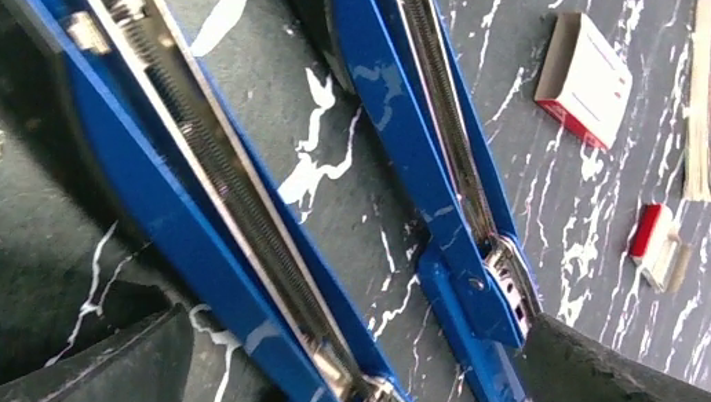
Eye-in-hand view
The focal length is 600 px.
Given the point at <498, 35> and the point at <343, 372>, return the one farther from the camera.

The point at <498, 35>.

please estimate depth for the point at <285, 263>

~13.9 centimetres.

How far away from the viewer does the point at <553, 291> sit?

~30.7 centimetres.

